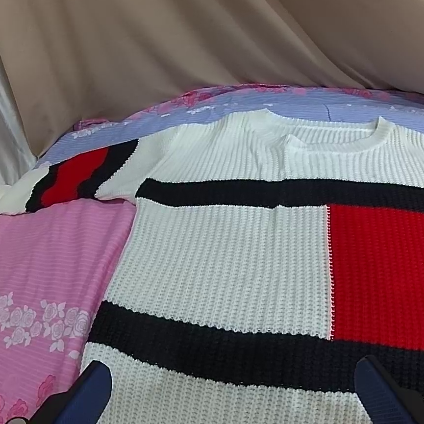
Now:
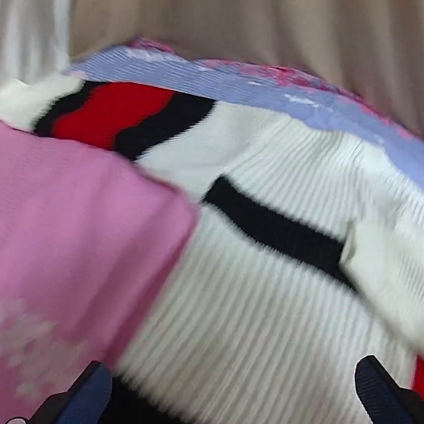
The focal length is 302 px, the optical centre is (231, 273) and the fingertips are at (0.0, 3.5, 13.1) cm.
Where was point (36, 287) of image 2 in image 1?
[52, 288]
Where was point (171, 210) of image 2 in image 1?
[122, 211]
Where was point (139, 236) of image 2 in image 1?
[107, 234]
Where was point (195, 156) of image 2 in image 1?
[130, 176]
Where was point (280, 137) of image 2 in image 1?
[183, 139]
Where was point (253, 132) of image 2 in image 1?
[164, 146]
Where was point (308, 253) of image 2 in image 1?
[215, 197]
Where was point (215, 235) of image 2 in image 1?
[148, 212]
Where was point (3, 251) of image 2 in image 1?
[27, 281]
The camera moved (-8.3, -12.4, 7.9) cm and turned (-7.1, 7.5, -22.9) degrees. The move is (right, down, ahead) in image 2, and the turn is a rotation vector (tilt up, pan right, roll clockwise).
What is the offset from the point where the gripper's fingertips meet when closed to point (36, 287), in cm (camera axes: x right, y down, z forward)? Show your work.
Same point in image 1: (52, 288)
Lens distortion: too large to triangulate
Depth ≈ 20.3 cm
Right of the camera ≈ -15.5 cm
Down from the camera ≈ 1.1 cm
Offset = (right, down, depth) − fingertips = (-15.5, 1.1, 20.3) − (0.0, 3.5, 13.1) = (-15.5, -2.4, 7.2) cm
Between the fingers? no
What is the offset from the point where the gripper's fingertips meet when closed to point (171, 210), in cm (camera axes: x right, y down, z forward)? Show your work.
Same point in image 1: (122, 211)
Lens distortion: too large to triangulate
Depth ≈ 25.0 cm
Right of the camera ≈ -5.1 cm
Down from the camera ≈ -5.4 cm
Offset = (right, down, depth) − fingertips = (-5.1, -5.4, 25.0) − (0.0, 3.5, 13.1) = (-5.1, -8.9, 11.9) cm
Between the fingers? no
